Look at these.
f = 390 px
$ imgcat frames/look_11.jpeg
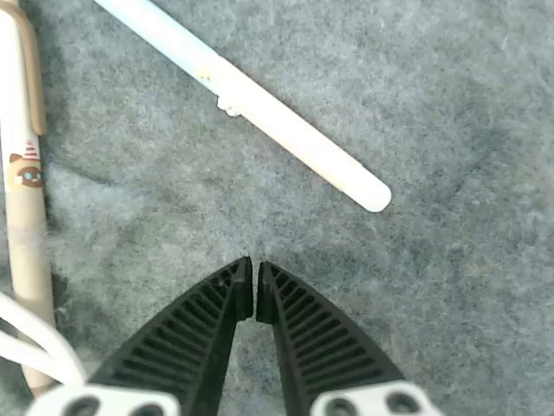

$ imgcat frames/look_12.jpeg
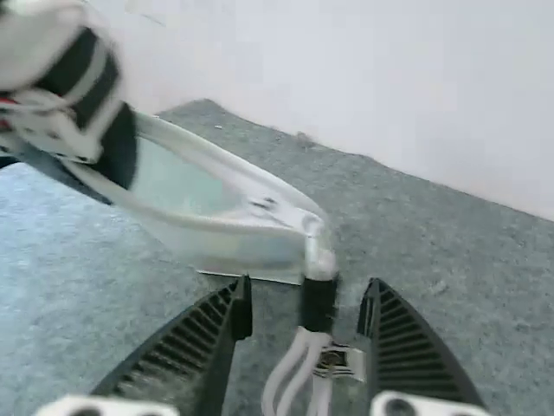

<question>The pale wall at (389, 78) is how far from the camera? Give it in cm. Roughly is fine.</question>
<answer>44 cm</answer>
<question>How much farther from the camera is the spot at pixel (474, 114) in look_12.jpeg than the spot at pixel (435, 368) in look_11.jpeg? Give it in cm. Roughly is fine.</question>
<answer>26 cm</answer>
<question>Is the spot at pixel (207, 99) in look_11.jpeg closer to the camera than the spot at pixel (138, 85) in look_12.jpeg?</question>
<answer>Yes</answer>
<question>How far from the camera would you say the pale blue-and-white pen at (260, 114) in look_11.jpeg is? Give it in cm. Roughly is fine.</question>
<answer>14 cm</answer>
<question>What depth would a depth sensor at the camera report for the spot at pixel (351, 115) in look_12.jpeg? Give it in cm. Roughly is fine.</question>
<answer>50 cm</answer>
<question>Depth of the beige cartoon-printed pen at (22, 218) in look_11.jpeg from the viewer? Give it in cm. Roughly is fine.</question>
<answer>13 cm</answer>
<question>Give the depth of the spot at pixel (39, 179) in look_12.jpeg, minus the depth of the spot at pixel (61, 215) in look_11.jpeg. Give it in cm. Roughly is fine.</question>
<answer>37 cm</answer>
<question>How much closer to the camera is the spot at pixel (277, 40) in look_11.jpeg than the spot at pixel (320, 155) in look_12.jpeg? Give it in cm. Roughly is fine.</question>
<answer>37 cm</answer>
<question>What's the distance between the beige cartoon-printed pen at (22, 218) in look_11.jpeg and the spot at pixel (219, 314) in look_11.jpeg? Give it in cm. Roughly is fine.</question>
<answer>8 cm</answer>
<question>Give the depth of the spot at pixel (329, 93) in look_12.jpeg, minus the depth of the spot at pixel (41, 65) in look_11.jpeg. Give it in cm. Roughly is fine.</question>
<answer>36 cm</answer>
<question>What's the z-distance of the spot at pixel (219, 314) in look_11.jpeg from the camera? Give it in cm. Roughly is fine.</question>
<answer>10 cm</answer>
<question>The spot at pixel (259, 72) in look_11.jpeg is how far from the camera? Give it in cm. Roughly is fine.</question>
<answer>15 cm</answer>
